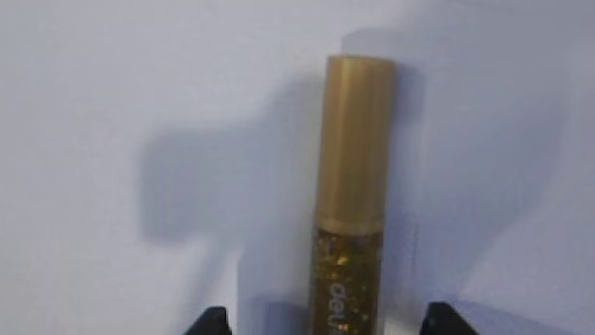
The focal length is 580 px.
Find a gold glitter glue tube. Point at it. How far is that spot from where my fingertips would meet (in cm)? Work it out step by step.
Where the fingertips would meet: pixel (322, 322), depth ≈ 12.1 cm
Gold glitter glue tube: pixel (348, 236), depth ≈ 10.9 cm
Ahead = object depth - fingertip depth = 10.9 - 12.1 = -1.2 cm
Right of the fingertips ≈ 0.5 cm
Down from the fingertips ≈ -1.8 cm
Straight-line distance = √(ahead² + right² + down²) = √((-1.2)² + 0.5² + (-1.8)²) = 2.2 cm
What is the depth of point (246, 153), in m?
0.125
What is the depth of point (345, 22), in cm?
11.5
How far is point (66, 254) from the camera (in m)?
0.139
